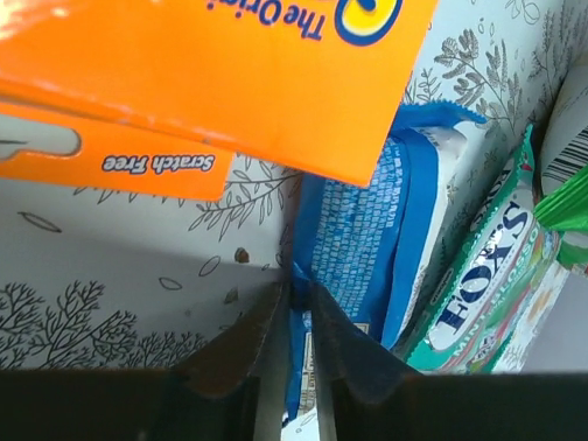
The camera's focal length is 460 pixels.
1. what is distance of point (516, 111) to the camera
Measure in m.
I'd say 0.241 m.
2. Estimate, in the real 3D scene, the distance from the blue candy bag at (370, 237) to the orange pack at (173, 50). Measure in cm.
About 9.2 cm apart.
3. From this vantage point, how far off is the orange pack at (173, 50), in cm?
The depth is 5.2 cm.
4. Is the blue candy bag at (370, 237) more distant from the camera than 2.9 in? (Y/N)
Y
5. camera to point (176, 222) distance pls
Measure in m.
0.112 m or so.
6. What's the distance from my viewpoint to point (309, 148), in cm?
Close to 7.3 cm.
